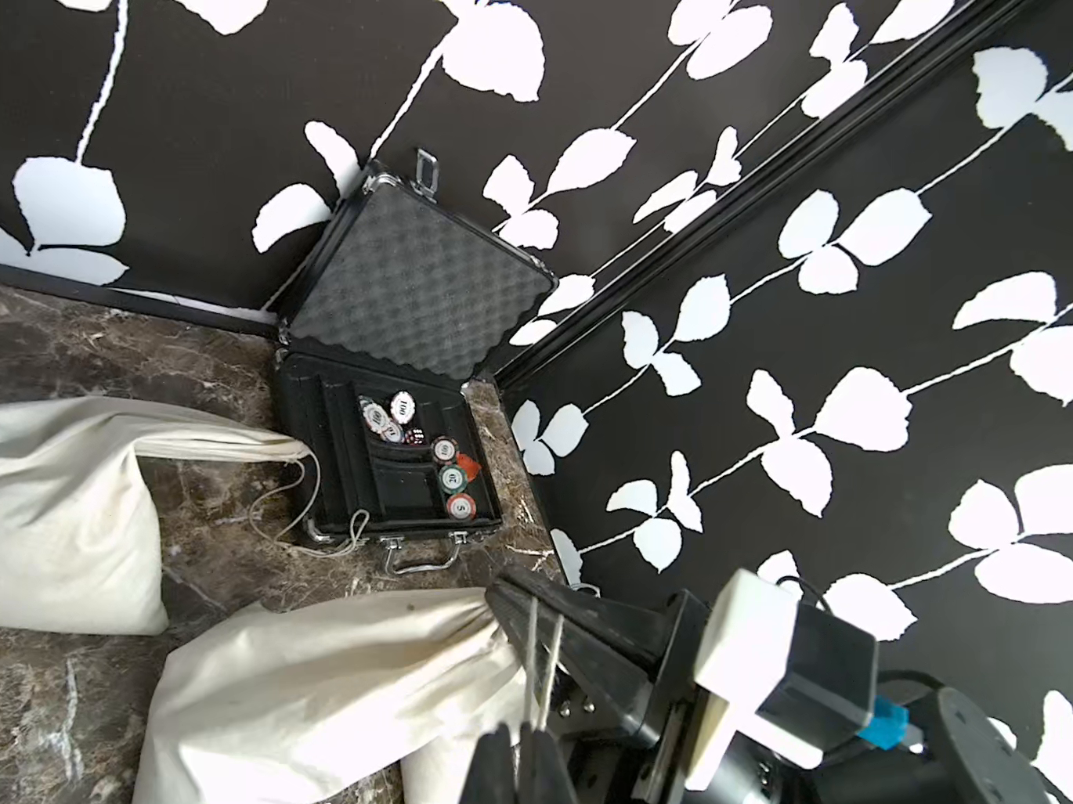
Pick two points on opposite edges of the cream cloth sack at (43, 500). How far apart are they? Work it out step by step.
Actual span: about 13.6 cm
Edge pixels: (31, 628), (53, 400)
Span in the image = sqrt((53 - 31)^2 + (628 - 400)^2) = 229 px
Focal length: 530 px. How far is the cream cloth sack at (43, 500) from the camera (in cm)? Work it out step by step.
Distance from the camera = focal length * actual span / span in the image = 530 * 13.6 / 229 = 31.5 cm
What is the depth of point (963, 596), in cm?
62.1
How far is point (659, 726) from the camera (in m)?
0.210
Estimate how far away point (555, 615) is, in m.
0.230
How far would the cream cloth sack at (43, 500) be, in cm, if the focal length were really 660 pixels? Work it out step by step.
Distance from the camera = focal length * actual span / span in the image = 660 * 13.6 / 229 = 39.2 cm
